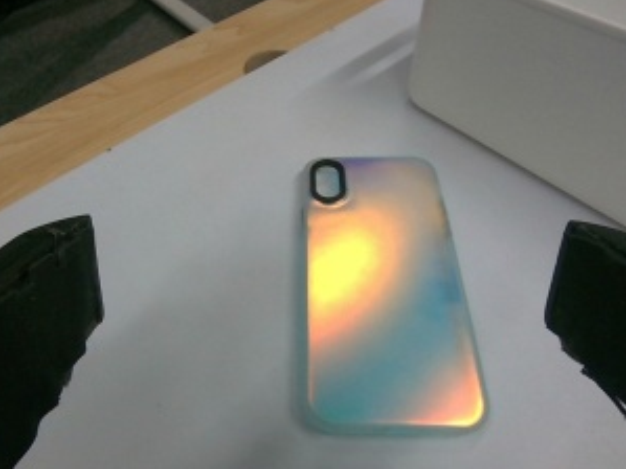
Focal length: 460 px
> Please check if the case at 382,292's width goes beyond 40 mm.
yes
